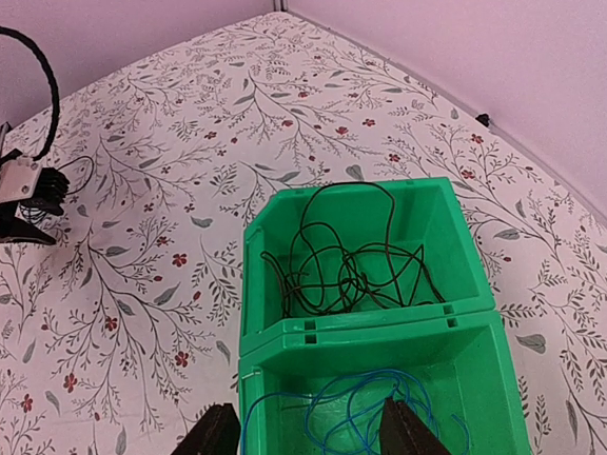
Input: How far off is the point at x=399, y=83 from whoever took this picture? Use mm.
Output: 514
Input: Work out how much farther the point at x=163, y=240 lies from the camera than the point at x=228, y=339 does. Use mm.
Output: 71
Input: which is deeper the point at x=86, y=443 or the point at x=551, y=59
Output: point at x=551, y=59
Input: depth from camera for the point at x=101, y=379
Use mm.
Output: 273
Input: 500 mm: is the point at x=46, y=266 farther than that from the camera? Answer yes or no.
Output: no
